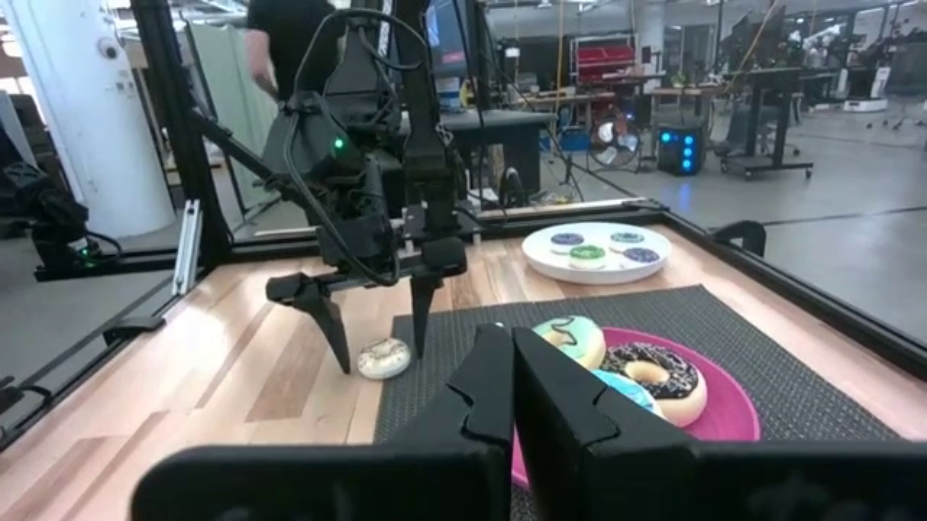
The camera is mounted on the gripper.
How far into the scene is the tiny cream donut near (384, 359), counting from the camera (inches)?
16.7
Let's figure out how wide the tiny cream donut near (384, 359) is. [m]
0.049
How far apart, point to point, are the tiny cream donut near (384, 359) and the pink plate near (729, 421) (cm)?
27.3
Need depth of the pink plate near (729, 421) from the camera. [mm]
312
